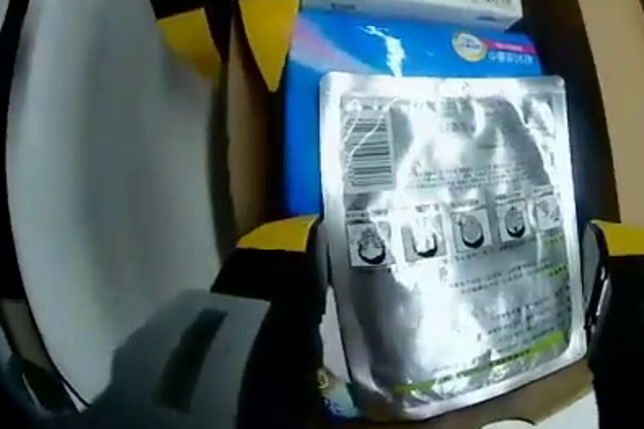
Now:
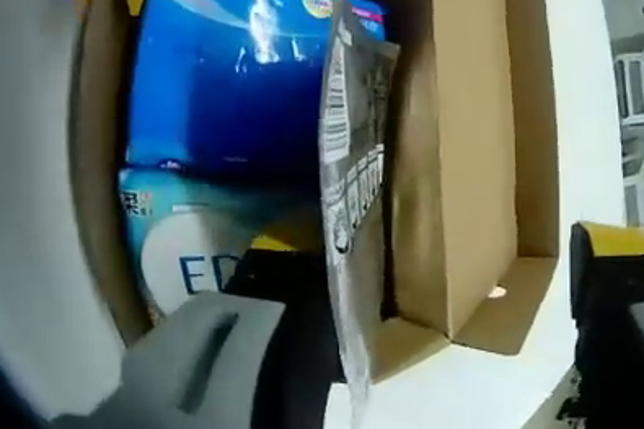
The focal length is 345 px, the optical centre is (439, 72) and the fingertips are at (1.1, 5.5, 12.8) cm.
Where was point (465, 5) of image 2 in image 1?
[609, 19]
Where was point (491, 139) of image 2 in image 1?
out of view
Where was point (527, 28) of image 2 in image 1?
out of view
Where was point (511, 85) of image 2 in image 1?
out of view
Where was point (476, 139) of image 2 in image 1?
[641, 154]
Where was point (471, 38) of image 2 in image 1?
[621, 50]
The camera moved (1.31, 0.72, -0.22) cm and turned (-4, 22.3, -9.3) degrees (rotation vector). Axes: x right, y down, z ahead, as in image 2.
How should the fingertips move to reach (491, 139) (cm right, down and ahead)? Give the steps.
Match in image 1: out of view, so can't triangulate
Estimated depth: about 24.4 cm
Right of the camera = (x - centre x) * depth / focal length = (491 - 439) * 24.4 / 345 = 3.7 cm
Down from the camera = (y - centre y) * depth / focal length = (139 - 72) * 24.4 / 345 = 4.7 cm
From the fingertips = (right, down, depth) - fingertips = (3.7, 4.7, 24.4) - (1.1, 5.5, 12.8) = (2.6, -0.8, 11.6) cm
Between the fingers? no
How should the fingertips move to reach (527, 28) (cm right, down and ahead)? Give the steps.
Match in image 1: out of view, so can't triangulate
Estimated depth: about 31.4 cm
Right of the camera: about 8.2 cm
Down from the camera: about -4.1 cm
From the fingertips = (right, down, depth) - fingertips = (8.2, -4.1, 31.4) - (1.1, 5.5, 12.8) = (7.1, -9.6, 18.6) cm
Between the fingers? no
